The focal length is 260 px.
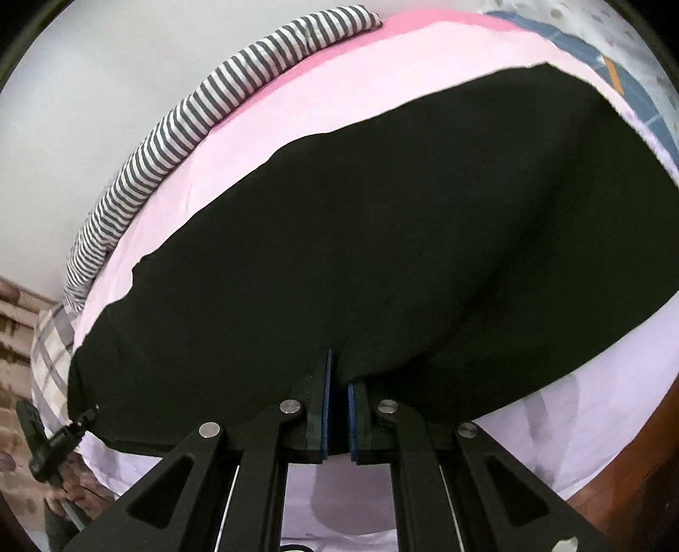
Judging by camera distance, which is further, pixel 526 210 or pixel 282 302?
pixel 282 302

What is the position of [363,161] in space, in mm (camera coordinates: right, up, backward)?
(17, 80, -152)

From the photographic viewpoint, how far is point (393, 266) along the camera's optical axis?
12.7 centimetres

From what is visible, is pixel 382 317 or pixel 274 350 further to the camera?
pixel 274 350

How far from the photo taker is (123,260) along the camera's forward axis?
0.358 m

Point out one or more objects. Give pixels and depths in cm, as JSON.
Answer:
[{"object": "striped cloth", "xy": [178, 123], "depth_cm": 31.0}, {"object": "pants", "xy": [382, 237], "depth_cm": 13.3}]

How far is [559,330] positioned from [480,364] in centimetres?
4.1

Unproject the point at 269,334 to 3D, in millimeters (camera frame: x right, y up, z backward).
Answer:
(-39, -26, -146)

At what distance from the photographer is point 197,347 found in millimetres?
165

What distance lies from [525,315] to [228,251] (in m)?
0.178

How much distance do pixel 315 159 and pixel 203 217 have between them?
100 millimetres

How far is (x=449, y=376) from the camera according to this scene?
4.00 inches

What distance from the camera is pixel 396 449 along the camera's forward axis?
6.2 cm

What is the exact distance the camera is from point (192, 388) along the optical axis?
6.28 inches

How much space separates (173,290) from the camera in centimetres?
18.2

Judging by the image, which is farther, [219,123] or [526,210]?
[219,123]

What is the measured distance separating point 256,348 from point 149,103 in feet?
1.947

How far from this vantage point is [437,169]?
0.130m
